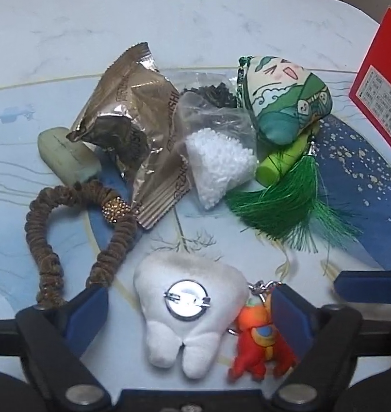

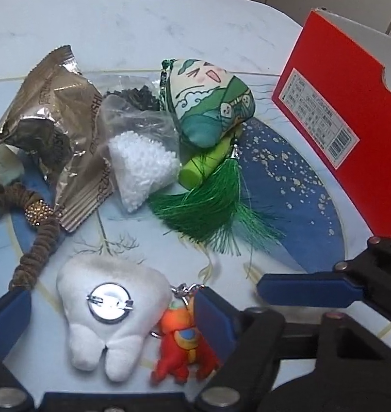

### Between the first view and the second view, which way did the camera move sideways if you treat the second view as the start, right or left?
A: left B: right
A

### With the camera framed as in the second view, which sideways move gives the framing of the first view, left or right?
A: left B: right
A

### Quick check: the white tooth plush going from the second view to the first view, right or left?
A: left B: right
B

